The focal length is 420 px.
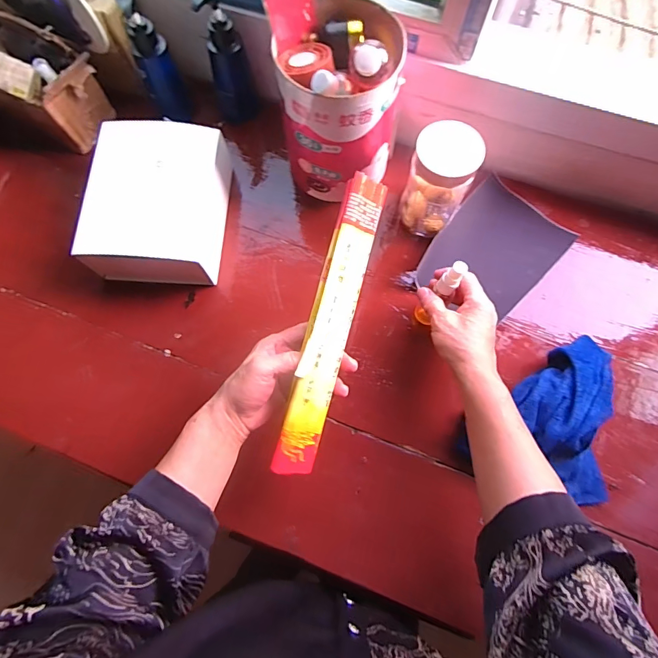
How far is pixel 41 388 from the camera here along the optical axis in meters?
0.50

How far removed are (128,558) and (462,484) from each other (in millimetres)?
337

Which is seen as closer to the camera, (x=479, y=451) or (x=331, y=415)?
(x=479, y=451)

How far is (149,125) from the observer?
506mm

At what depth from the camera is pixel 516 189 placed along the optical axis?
22.56 inches

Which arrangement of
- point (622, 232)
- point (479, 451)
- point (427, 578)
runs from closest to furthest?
1. point (479, 451)
2. point (427, 578)
3. point (622, 232)

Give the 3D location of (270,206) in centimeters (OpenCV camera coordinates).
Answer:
(-10.7, -22.6, 76.8)

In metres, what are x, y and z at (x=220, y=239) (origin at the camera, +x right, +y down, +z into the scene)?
(-0.144, -0.119, 0.554)

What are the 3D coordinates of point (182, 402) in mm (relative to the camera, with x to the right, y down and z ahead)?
(-176, 89, 499)

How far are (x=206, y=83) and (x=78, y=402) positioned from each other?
0.47 metres

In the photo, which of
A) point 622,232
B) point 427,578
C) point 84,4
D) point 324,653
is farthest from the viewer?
point 622,232

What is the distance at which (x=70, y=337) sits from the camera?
520 millimetres

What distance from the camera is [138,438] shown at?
488mm

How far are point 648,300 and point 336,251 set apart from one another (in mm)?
437

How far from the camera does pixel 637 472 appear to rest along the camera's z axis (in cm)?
47.5

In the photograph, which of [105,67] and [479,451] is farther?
[105,67]

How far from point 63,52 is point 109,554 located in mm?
586

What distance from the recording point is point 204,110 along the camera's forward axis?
2.020 feet

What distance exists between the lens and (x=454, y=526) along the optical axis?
0.45 m

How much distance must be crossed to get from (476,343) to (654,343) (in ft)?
0.92

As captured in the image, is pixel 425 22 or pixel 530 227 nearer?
pixel 425 22

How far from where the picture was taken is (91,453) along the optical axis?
0.48 meters

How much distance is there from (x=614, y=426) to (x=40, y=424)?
67.4cm
